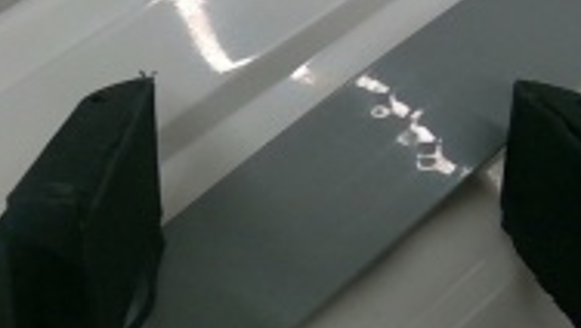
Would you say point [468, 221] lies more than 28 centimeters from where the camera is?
no
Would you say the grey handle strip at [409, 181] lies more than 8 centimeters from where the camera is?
yes
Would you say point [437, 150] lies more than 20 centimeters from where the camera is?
no
